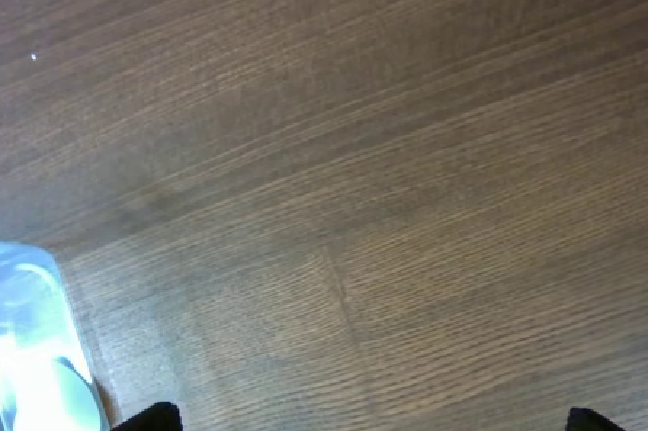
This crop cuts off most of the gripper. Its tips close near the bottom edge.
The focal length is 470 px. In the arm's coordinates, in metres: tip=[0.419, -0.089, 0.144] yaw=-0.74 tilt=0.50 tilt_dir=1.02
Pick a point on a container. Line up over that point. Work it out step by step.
Container: at (6, 404)
Where the gripper would land: (403, 341)
Offset right in the image ≈ -0.233 m
Offset up in the image ≈ -0.042 m
Image right, in the arm's axes = (cos(yaw), sin(yaw)) = (cos(-0.74), sin(-0.74)) = (0.738, -0.674)
Image up, in the arm's axes = (-sin(yaw), cos(yaw)) = (0.674, 0.738)
Move = offset right · image right + offset up · image up = -0.233 · (0.738, -0.674) + (-0.042) · (0.674, 0.738) = (-0.200, 0.126) m
Target = tip + move = (0.419, -0.089) + (-0.200, 0.126) = (0.219, 0.037) m
Length of the move = √((-0.200)² + 0.126²) = 0.236 m
Lined up to begin with (within 0.02 m)? 0.236 ≥ 0.02, so no
